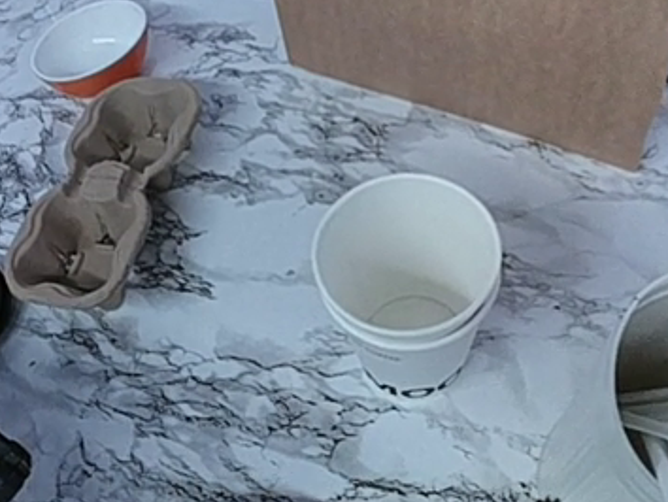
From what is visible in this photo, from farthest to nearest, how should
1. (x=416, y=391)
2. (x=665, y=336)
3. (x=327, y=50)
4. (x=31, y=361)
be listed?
(x=327, y=50) → (x=31, y=361) → (x=416, y=391) → (x=665, y=336)

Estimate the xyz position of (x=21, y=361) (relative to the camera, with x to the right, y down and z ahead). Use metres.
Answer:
(-0.227, 0.083, 0.435)

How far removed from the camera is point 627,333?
267 millimetres

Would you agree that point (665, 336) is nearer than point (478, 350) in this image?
Yes

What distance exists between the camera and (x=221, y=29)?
2.010 feet

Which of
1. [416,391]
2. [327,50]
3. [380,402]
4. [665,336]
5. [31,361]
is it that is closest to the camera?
[665,336]

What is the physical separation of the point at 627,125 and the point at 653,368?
7.35 inches

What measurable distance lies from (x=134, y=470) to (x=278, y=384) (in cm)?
10.7

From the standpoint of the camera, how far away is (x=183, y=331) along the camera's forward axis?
435 mm

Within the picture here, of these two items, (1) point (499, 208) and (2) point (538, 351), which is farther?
(1) point (499, 208)

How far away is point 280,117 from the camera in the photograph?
21.03 inches

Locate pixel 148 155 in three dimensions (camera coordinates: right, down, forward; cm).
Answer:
(-15.2, -7.8, 51.7)

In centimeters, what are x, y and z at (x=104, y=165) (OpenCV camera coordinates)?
(-17.1, -6.4, 46.5)

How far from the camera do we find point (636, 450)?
0.269m

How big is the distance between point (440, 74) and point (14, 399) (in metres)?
0.394

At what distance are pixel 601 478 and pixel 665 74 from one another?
25.5cm

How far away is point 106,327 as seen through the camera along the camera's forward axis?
444mm

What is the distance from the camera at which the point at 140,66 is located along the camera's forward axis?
0.563 meters

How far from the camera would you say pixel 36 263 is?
44.3 cm

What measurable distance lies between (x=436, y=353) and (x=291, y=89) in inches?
12.69

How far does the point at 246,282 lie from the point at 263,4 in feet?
1.063

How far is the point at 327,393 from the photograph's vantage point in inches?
15.72

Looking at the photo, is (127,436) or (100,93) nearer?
(127,436)
